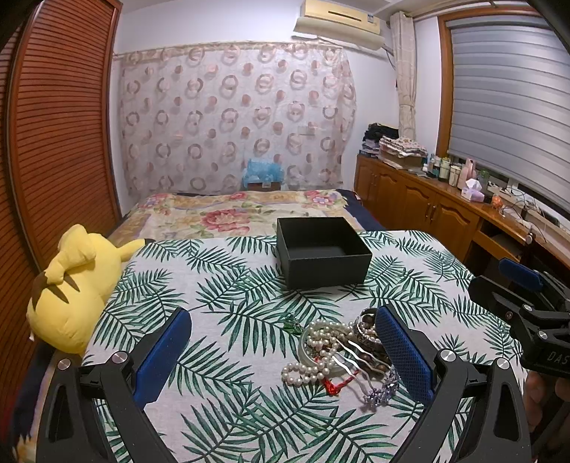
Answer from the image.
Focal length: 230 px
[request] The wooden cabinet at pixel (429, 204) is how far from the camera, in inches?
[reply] I'd estimate 52.8 in.
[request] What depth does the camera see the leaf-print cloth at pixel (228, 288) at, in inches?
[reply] The depth is 12.7 in.
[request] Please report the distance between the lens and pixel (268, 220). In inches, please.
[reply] Around 47.8 in.
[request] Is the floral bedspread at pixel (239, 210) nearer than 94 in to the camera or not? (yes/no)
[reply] Yes
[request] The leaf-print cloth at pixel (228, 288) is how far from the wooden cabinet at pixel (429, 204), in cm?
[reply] I'd say 150.4 cm.
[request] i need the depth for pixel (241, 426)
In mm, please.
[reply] Roughly 153 mm from the viewpoint.
